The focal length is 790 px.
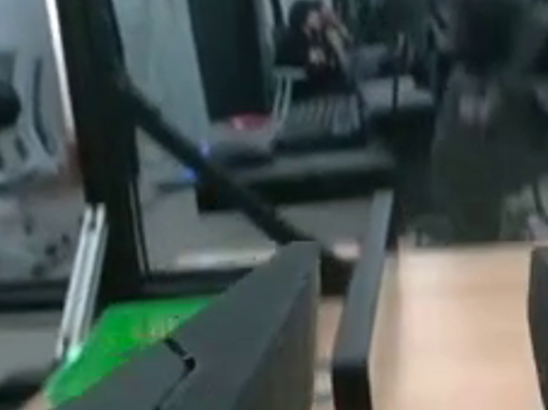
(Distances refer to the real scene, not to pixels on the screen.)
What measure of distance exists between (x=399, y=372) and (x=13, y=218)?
391.3 centimetres

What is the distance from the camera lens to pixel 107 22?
30.12 inches

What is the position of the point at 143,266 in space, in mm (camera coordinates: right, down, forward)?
(-131, 62, 840)

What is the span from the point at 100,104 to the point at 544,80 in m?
0.424

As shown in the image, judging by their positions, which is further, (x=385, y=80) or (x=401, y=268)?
(x=385, y=80)

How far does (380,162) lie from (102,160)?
1.499ft

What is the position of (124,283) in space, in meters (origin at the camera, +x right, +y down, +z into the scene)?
(-0.146, 0.077, 0.814)

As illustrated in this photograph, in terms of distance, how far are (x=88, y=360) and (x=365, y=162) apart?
0.621 meters

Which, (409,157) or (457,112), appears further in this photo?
(409,157)

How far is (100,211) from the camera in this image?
2.624ft

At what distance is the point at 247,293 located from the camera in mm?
88

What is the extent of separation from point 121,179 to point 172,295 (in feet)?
0.417

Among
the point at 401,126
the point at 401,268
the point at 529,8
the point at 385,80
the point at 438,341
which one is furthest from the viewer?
the point at 385,80

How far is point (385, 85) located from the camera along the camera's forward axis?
1309 millimetres

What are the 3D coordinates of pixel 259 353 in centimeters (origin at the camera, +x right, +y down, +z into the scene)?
(-0.1, 1.3, 7.3)

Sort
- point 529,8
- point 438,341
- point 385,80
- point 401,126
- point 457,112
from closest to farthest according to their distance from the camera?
point 438,341
point 457,112
point 529,8
point 401,126
point 385,80

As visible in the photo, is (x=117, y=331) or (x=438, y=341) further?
(x=117, y=331)

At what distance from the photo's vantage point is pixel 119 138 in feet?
2.590

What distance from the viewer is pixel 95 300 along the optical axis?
79.1 centimetres

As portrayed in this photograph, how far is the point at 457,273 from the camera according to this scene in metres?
0.378

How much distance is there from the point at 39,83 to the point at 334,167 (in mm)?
3245

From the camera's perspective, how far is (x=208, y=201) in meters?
1.172

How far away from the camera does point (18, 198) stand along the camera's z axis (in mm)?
4001
